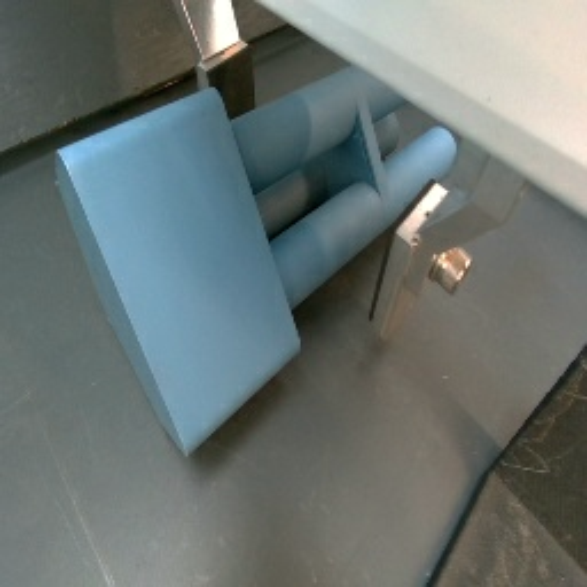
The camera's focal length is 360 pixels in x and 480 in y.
depth of the surface at (85, 315)
Report lengths in inches.
~5.3 inches

Find the depth of the surface at (335, 294). Report lengths in inches.
~5.9 inches

Give the depth of the surface at (269, 115) relative to the camera. Report lengths in inches.
~4.4 inches

What's the distance to the flat blue plate near (173, 264) from the camera position? Report lengths in inches.
~3.5 inches

